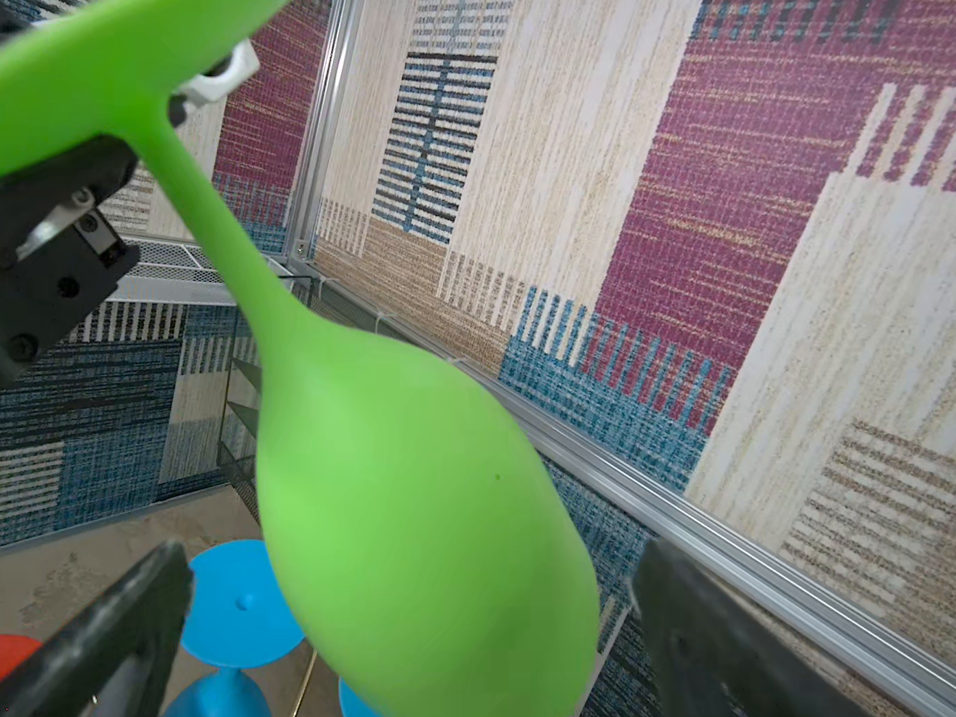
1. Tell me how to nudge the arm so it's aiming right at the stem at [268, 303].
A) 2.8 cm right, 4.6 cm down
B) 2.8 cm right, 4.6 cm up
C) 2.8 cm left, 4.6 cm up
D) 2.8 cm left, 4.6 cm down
C) 2.8 cm left, 4.6 cm up
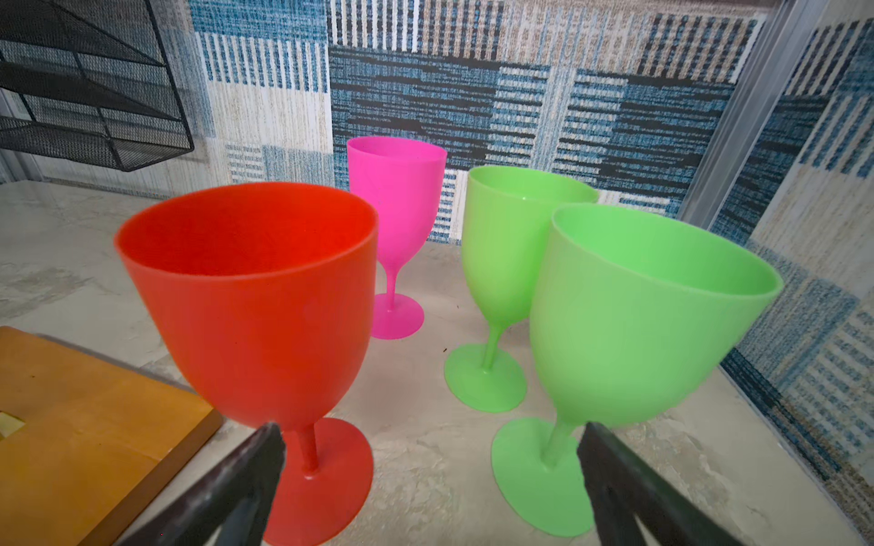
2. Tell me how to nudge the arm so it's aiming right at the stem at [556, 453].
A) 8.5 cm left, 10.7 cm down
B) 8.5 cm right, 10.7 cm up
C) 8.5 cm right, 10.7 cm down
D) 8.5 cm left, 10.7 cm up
C) 8.5 cm right, 10.7 cm down
